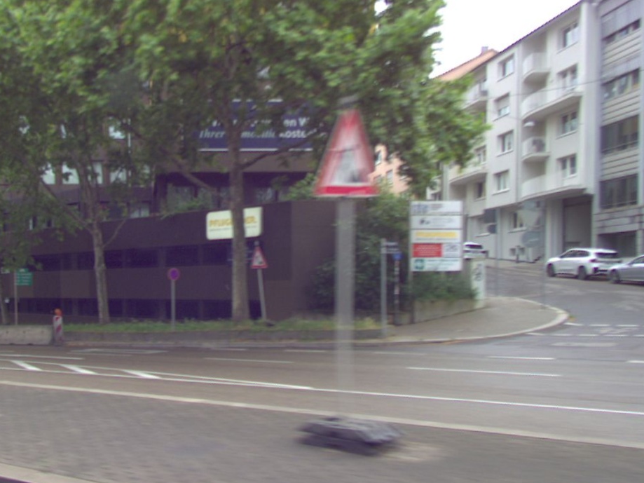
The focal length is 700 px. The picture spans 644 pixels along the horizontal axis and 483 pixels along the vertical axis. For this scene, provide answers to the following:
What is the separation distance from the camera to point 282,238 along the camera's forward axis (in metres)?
30.8

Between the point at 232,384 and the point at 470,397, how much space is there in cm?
385

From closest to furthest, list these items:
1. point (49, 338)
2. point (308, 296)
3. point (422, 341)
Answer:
point (422, 341) < point (49, 338) < point (308, 296)

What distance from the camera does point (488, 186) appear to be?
58970 millimetres

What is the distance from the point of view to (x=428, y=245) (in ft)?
93.5

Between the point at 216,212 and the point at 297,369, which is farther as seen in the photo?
the point at 216,212

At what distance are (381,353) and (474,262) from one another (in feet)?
33.3

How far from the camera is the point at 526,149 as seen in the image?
5294 cm

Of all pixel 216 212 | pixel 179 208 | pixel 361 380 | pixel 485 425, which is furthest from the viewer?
pixel 179 208

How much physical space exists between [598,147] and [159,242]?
91.8ft

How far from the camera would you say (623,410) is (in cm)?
939

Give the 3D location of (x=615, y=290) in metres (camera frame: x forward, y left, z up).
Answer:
(33.42, -12.32, -2.20)

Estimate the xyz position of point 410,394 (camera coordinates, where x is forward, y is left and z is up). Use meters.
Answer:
(10.65, -1.27, -2.20)

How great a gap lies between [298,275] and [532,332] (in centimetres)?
1070

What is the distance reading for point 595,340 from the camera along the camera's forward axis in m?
20.7

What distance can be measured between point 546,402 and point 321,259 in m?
21.1

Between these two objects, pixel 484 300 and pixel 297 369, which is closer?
pixel 297 369

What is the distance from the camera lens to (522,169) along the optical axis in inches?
2152

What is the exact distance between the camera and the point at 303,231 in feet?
101

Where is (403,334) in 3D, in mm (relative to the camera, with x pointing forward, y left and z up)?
(24491, -2660, -3053)

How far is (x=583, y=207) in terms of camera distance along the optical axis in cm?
5277

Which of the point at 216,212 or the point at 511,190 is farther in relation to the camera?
the point at 511,190

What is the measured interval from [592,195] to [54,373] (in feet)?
133
